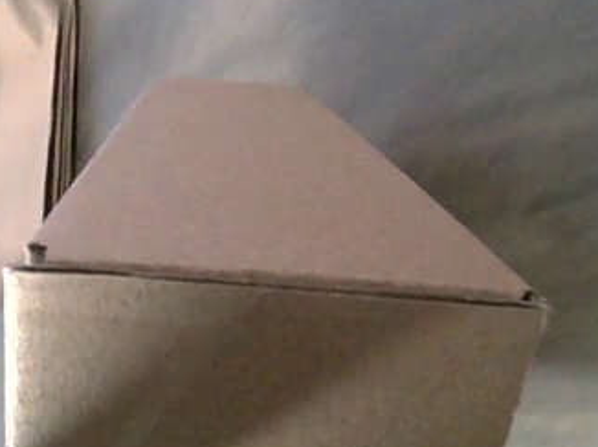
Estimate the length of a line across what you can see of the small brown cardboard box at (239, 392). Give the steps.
Real span: about 5.0 cm
Edge pixels: (8, 392), (520, 392)
Span in the image = 520 - 8 = 512 px
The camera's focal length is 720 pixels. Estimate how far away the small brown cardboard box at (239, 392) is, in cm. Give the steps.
Distance = focal length * real span / span in the image = 720 * 5.0 / 512 = 7.0 cm
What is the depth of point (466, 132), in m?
0.208
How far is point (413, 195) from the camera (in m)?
0.098
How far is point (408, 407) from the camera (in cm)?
6.9
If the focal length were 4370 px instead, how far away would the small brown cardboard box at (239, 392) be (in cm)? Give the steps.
Distance = focal length * real span / span in the image = 4370 * 5.0 / 512 = 42.7 cm
